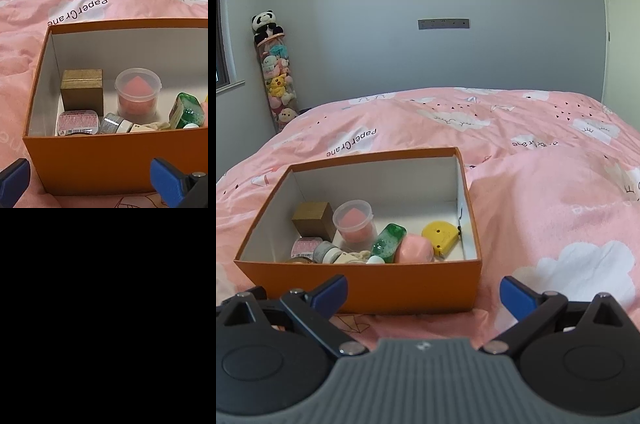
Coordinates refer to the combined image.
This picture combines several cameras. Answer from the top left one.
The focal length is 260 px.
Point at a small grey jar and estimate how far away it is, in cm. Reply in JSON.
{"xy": [111, 124], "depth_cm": 33.1}
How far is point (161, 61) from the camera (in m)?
0.428
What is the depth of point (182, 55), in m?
0.417
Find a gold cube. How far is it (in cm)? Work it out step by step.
Pixel: (83, 91)
Endpoints: (61, 93), (103, 92)
Size in the image = √((103 - 61)² + (93 - 92)²) = 42 px
True size ≈ 5.9 cm
Distance = focal length · true size / size in the image = 260 · 5.9 / 42 = 36.5 cm
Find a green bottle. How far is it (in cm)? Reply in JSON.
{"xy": [185, 110], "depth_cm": 31.0}
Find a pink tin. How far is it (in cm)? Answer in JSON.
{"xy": [77, 122], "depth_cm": 36.7}
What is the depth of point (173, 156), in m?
0.247
